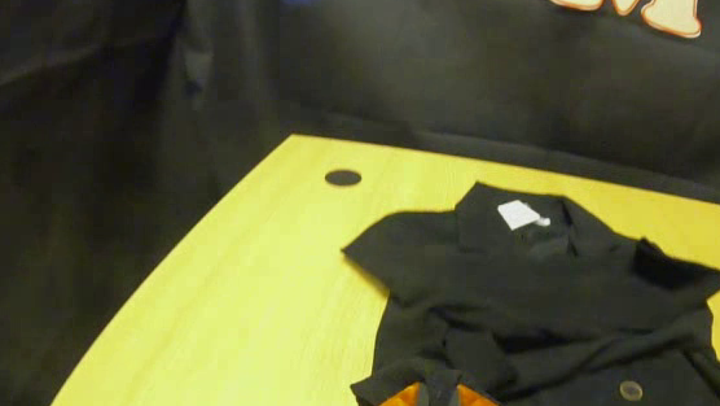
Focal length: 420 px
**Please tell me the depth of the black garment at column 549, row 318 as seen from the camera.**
Roughly 29.6 cm

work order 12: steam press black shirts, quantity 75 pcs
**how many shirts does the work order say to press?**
75 pcs

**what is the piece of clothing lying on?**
it's lying on the light wooden table.

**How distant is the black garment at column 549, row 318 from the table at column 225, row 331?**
Roughly 26.9 cm

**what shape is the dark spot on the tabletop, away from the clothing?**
a round oval

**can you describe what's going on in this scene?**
a black short-sleeved garment with a white tag at the collar is spread out on a yellowish wooden table. orange gripper tips show at the bottom edge, right by the fabric. dark material hangs behind the table, with part of some pale lettering at the top right.

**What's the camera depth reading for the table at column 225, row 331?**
Roughly 31.7 cm

